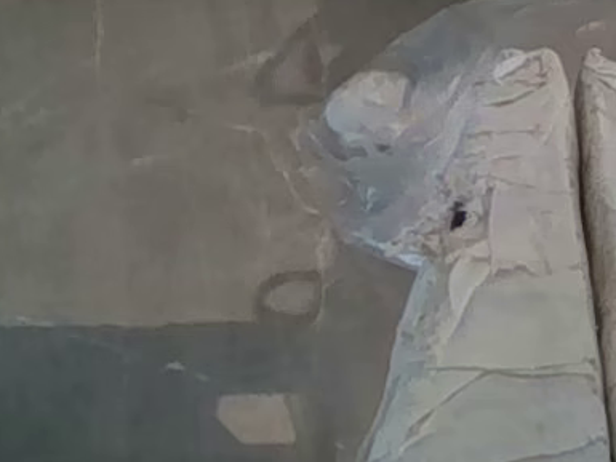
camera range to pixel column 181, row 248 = 71 cm
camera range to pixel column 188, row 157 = 72 cm
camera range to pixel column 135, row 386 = 71 cm
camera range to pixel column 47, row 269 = 73 cm
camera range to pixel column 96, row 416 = 71 cm
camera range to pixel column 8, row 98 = 76 cm
